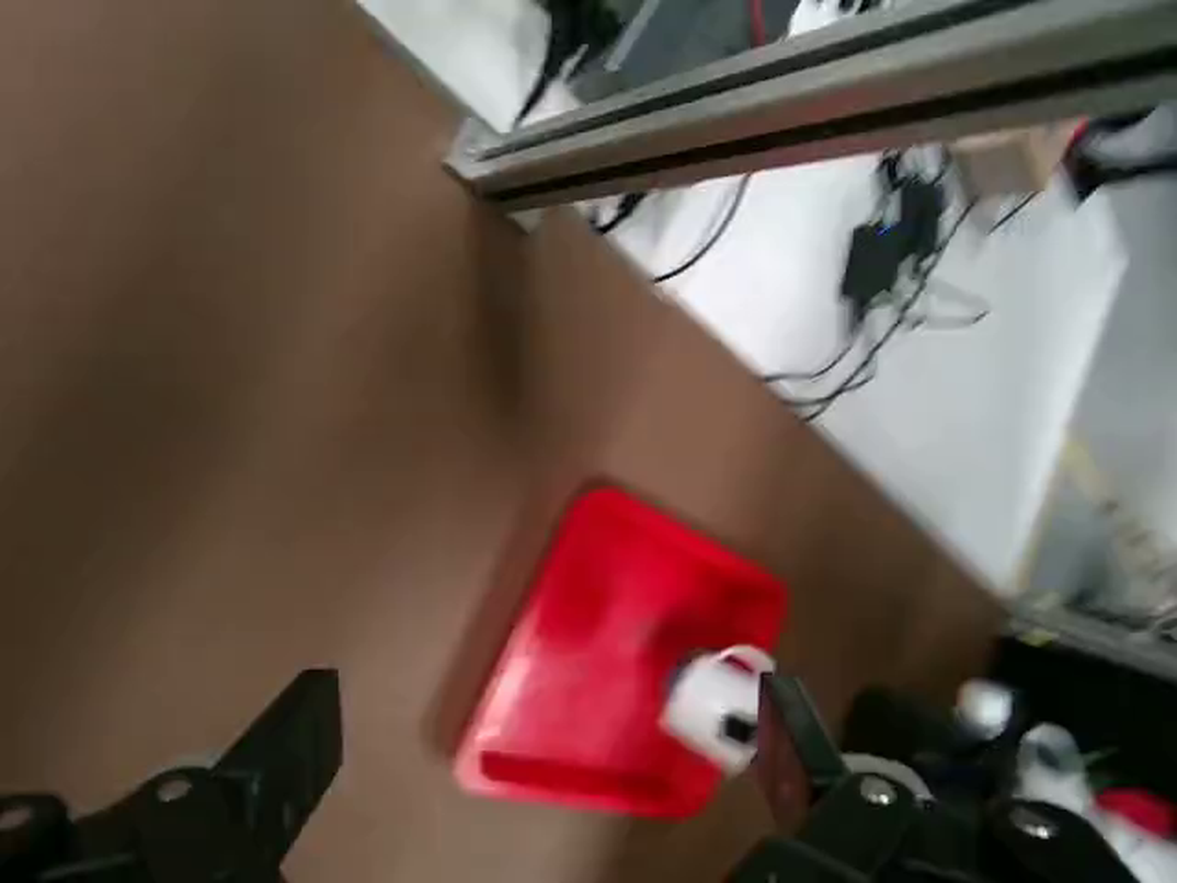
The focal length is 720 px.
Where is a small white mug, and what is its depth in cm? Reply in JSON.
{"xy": [708, 712], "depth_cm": 60.5}
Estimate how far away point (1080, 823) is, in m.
0.090
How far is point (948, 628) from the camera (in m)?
1.116
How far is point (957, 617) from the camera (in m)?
1.129
